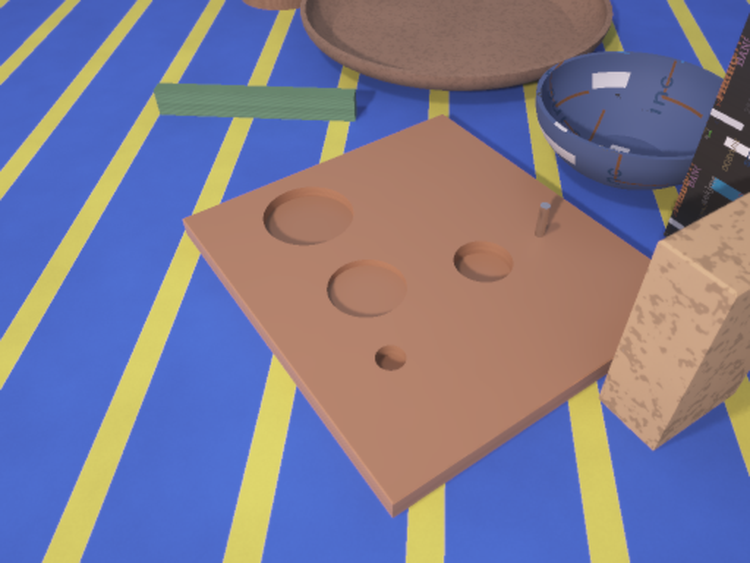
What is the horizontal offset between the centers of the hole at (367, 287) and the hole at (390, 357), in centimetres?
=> 3.7 cm.
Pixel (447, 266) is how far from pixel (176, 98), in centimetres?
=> 19.6 cm.
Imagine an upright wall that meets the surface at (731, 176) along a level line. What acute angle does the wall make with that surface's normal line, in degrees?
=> 90°.
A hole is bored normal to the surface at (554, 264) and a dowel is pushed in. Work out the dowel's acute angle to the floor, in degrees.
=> 90°.
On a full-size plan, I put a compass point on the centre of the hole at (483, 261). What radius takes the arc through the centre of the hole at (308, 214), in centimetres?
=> 8.2 cm.
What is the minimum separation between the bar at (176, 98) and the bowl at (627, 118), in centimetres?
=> 9.7 cm.
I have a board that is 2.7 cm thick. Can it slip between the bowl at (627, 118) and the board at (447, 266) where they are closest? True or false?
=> False.
